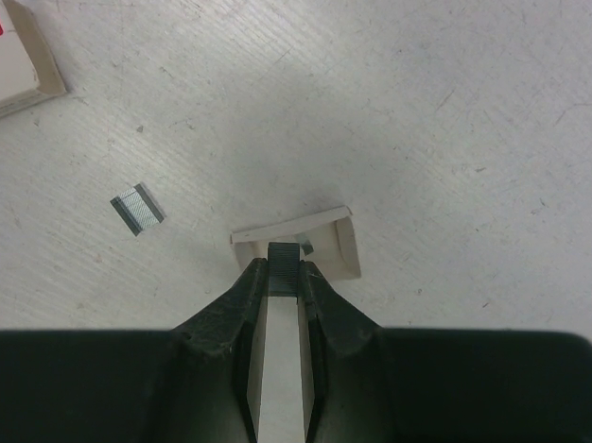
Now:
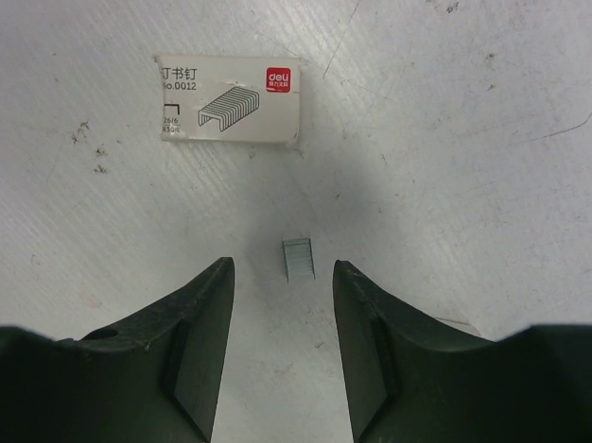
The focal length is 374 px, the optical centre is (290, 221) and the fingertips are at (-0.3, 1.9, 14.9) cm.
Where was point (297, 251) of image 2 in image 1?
[134, 201]
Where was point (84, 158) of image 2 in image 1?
out of view
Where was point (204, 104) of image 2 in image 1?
out of view
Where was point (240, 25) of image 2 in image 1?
out of view
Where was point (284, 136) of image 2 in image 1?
[25, 83]
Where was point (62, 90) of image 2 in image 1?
out of view
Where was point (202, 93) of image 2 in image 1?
out of view
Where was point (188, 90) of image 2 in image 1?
out of view
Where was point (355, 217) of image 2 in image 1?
[170, 145]
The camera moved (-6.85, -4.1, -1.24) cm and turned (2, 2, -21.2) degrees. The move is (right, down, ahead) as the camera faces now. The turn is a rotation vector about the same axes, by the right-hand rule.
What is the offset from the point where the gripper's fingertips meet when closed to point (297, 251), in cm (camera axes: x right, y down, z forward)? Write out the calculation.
Match in image 1: (134, 201)
Lens distortion: small
Corrected for the turn = (134, 201) rotated by (-2, -2, 21.2) degrees = (135, 156)
Shift in x = 135 - 297 = -162 px
Pixels from centre = 135 - 290 = -155 px
Depth = (focal length × move right - pixels from centre × move ahead) / shift = (374 × (-6.85) - (-155) × (-1.24)) / (-162) = (-2561.9 - 192.2) / (-162) = -2754.1 / (-162) = 17.0 cm
Right of the camera = (x - centre x) × depth / focal length = (297 - 290) × 17.0 / 374 = 0.3 cm
Down from the camera = (y - centre y) × depth / focal length = (251 - 221) × 17.0 / 374 = 1.4 cm
Offset = (right, down, depth) - fingertips = (0.3, 1.4, 17.0) - (-0.3, 1.9, 14.9) = (0.6, -0.5, 2.1) cm
Between the fingers? no
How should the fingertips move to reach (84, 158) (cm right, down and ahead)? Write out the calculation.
Match in image 1: out of view, so can't triangulate
Estimated depth ≈ 15.7 cm
Right of the camera = (x - centre x) × depth / focal length = (84 - 290) × 15.7 / 374 = -8.6 cm
Down from the camera = (y - centre y) × depth / focal length = (158 - 221) × 15.7 / 374 = -2.6 cm
Offset = (right, down, depth) - fingertips = (-8.6, -2.6, 15.7) - (-0.3, 1.9, 14.9) = (-8.3, -4.5, 0.8) cm
Between the fingers? no
